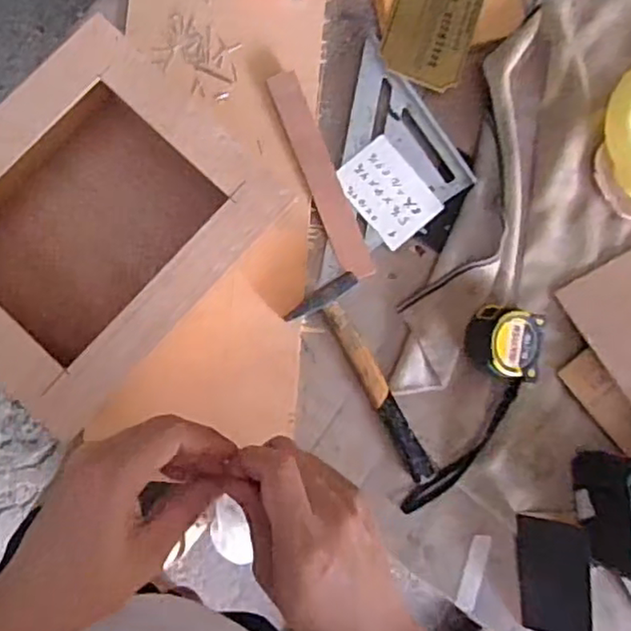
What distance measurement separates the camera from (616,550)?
2.202 feet

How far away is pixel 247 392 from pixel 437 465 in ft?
0.645

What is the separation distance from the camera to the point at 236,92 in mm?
609

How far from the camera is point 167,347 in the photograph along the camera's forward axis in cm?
58.6

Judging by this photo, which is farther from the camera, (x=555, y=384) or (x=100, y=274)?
(x=555, y=384)

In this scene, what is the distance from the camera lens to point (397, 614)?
38.8 centimetres

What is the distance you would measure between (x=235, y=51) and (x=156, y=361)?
0.313 m

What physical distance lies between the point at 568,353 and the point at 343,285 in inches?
9.82

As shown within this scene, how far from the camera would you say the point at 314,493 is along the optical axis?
357 millimetres

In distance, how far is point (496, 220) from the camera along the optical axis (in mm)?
659

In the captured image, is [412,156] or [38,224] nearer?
[38,224]

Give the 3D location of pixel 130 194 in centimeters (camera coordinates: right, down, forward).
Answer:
(-17.1, -11.2, 55.5)

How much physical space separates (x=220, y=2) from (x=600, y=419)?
55.8 cm

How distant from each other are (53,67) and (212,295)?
24.8 centimetres

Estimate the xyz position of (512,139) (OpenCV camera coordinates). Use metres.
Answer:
(0.186, -0.176, 0.651)

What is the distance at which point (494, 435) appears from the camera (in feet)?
2.239

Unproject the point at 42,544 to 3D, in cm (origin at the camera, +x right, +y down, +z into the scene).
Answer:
(-14.3, 11.7, 32.5)

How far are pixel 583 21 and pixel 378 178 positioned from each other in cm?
29.7

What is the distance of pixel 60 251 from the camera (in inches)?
21.77

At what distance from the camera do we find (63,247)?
553 mm
